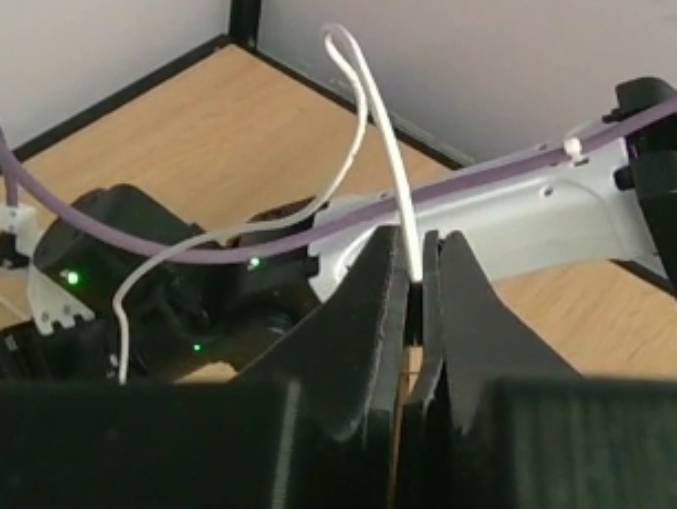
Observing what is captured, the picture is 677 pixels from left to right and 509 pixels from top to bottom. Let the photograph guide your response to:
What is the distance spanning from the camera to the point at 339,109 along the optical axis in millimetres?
1030

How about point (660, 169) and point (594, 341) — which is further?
point (594, 341)

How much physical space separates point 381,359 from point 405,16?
0.95 meters

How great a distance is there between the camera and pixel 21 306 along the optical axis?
30.93 inches

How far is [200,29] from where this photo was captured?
3.564 ft

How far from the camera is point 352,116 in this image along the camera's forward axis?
3.369 ft

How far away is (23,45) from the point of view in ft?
2.82

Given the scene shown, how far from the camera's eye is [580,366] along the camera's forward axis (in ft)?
2.69

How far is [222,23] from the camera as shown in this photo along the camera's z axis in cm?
111.7

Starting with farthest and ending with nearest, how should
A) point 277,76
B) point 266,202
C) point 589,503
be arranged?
point 277,76 > point 266,202 > point 589,503

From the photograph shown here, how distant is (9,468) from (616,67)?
2.991 ft

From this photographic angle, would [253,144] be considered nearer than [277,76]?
Yes

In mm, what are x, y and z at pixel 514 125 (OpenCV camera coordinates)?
(206, -151, 992)

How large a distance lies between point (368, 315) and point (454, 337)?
12 mm

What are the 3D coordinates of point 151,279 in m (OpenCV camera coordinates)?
(-0.101, 0.013, 0.489)

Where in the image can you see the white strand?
(399, 175)

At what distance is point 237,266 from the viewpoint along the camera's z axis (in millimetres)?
487

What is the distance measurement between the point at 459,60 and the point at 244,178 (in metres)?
0.28
